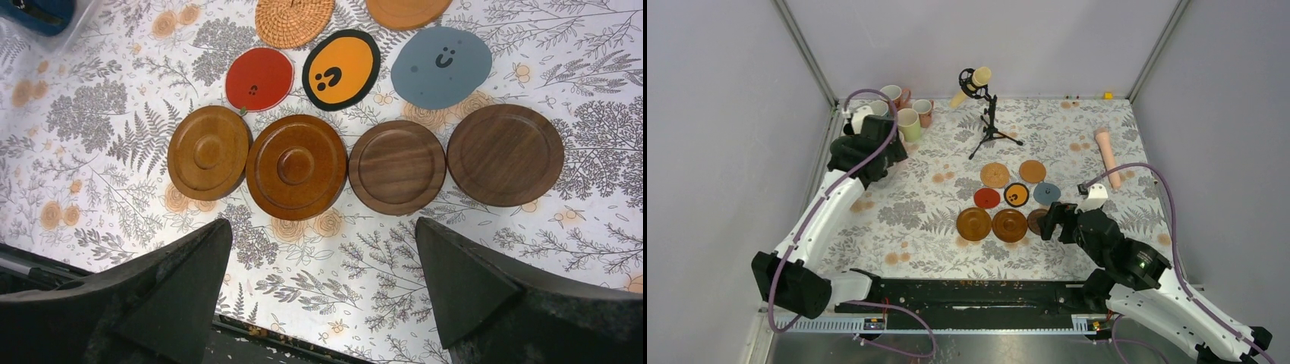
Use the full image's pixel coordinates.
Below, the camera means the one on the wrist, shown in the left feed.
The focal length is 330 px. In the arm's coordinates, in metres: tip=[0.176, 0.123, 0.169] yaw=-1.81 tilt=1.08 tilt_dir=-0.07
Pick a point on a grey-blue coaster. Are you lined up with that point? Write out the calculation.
Grey-blue coaster: pixel (442, 67)
Where the gripper would land if lowered vertically: (382, 235)
Error right in the picture ~ 0.065 m
Error up in the picture ~ 0.156 m
Picture right, in the arm's axes = (cos(yaw), sin(yaw)) = (cos(-1.81), sin(-1.81)) = (-0.237, -0.972)
Picture up, in the arm's axes = (-sin(yaw), cos(yaw)) = (0.972, -0.237)
Move = error right * picture right + error up * picture up = 0.065 * (-0.237, -0.972) + 0.156 * (0.972, -0.237) = (0.136, -0.100) m
New position = tip + move = (0.176, 0.123) + (0.136, -0.100) = (0.312, 0.023) m
Length of the move = sqrt(0.136**2 + (-0.100)**2) = 0.169 m
Lined up (within 0.02 m)? 0.169 >= 0.02, so no
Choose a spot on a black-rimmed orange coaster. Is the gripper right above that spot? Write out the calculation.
Black-rimmed orange coaster: pixel (342, 69)
Where the gripper would land if lowered vertically: (382, 235)
Error right in the picture ~ -0.034 m
Error up in the picture ~ 0.172 m
Picture right, in the arm's axes = (cos(yaw), sin(yaw)) = (cos(-1.81), sin(-1.81)) = (-0.237, -0.972)
Picture up, in the arm's axes = (-sin(yaw), cos(yaw)) = (0.972, -0.237)
Move = error right * picture right + error up * picture up = -0.034 * (-0.237, -0.972) + 0.172 * (0.972, -0.237) = (0.175, -0.008) m
New position = tip + move = (0.176, 0.123) + (0.175, -0.008) = (0.351, 0.115) m
Length of the move = sqrt(0.175**2 + (-0.008)**2) = 0.175 m
Lined up (within 0.02 m)? 0.175 >= 0.02, so no
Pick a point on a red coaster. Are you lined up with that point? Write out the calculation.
Red coaster: pixel (259, 79)
Where the gripper would land if lowered vertically: (382, 235)
Error right in the picture ~ -0.131 m
Error up in the picture ~ 0.177 m
Picture right, in the arm's axes = (cos(yaw), sin(yaw)) = (cos(-1.81), sin(-1.81)) = (-0.237, -0.972)
Picture up, in the arm's axes = (-sin(yaw), cos(yaw)) = (0.972, -0.237)
Move = error right * picture right + error up * picture up = -0.131 * (-0.237, -0.972) + 0.177 * (0.972, -0.237) = (0.203, 0.085) m
New position = tip + move = (0.176, 0.123) + (0.203, 0.085) = (0.379, 0.208) m
Length of the move = sqrt(0.203**2 + 0.085**2) = 0.220 m
Lined up (within 0.02 m)? 0.220 >= 0.02, so no
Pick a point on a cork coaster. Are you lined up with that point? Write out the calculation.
Cork coaster: pixel (294, 19)
Where the gripper would land if lowered vertically: (382, 235)
Error right in the picture ~ -0.087 m
Error up in the picture ~ 0.243 m
Picture right, in the arm's axes = (cos(yaw), sin(yaw)) = (cos(-1.81), sin(-1.81)) = (-0.237, -0.972)
Picture up, in the arm's axes = (-sin(yaw), cos(yaw)) = (0.972, -0.237)
Move = error right * picture right + error up * picture up = -0.087 * (-0.237, -0.972) + 0.243 * (0.972, -0.237) = (0.257, 0.027) m
New position = tip + move = (0.176, 0.123) + (0.257, 0.027) = (0.433, 0.150) m
Length of the move = sqrt(0.257**2 + 0.027**2) = 0.258 m
Lined up (within 0.02 m)? 0.258 >= 0.02, so no
